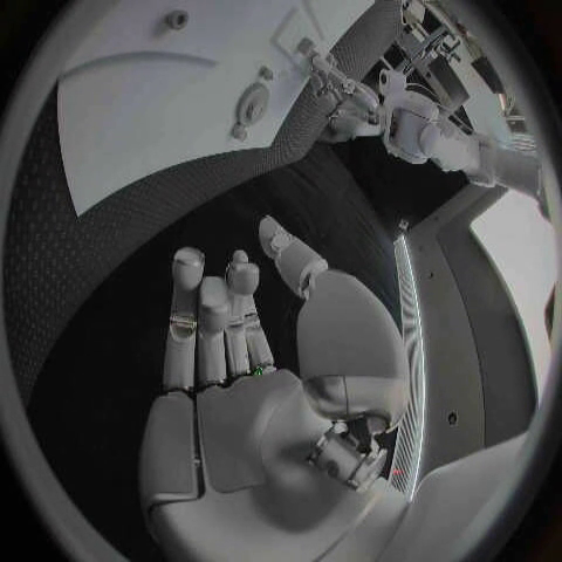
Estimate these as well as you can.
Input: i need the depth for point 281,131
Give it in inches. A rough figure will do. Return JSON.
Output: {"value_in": 13}
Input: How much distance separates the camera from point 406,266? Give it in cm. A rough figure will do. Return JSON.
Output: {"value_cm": 226}
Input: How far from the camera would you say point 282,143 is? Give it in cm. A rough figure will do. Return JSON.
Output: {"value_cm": 40}
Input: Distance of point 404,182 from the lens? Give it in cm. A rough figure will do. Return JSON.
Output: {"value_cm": 211}
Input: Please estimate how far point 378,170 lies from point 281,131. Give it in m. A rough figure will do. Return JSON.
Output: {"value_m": 2.90}
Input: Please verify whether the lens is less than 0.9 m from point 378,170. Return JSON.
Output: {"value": false}
